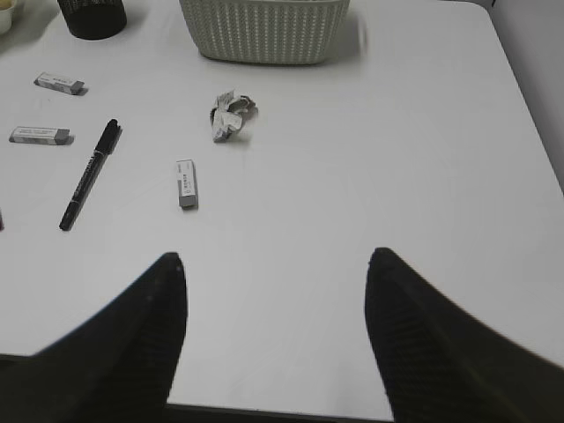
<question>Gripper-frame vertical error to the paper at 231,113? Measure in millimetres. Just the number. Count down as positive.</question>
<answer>37</answer>
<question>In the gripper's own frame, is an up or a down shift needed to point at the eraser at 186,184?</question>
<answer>down</answer>
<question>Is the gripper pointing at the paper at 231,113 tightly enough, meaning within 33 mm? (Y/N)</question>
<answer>N.</answer>
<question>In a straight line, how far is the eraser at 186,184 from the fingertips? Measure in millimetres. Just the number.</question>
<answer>307</answer>
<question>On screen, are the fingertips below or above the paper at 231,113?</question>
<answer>Below.</answer>
